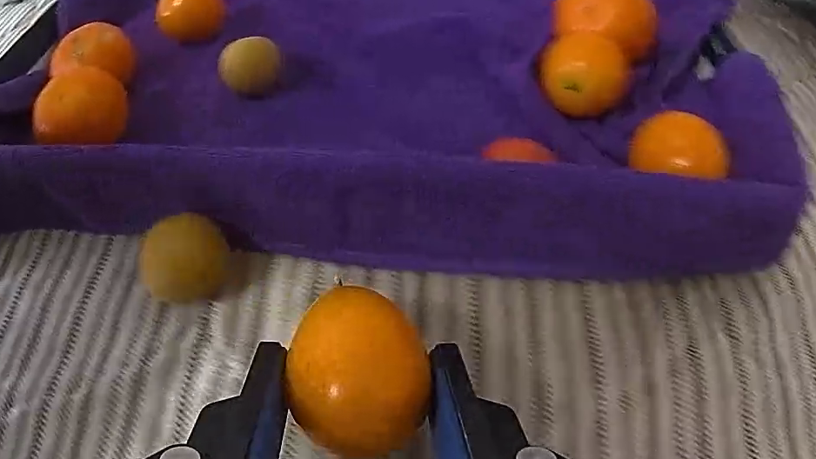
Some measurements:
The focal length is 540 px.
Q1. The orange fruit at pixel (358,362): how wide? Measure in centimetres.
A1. 3.0 cm.

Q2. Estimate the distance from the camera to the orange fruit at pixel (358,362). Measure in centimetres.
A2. 10.3 cm.

